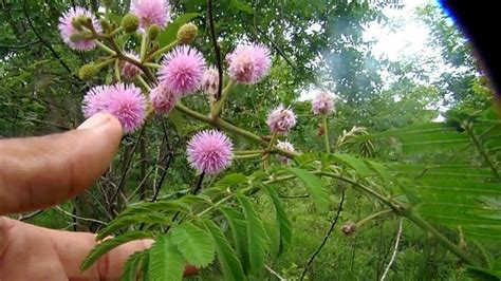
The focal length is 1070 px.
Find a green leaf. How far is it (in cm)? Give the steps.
Location: (254, 235)
Endpoints: (244, 195), (261, 270)
Apparent size = sqrt((261 - 244)**2 + (270 - 195)**2) = 77 px
True size ~ 3.6 cm
Depth = focal length * true size / apparent size = 1070 * 3.6 / 77 = 50.0 cm
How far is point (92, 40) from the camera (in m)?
0.58
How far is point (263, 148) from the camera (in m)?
0.61
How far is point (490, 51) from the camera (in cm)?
34.6
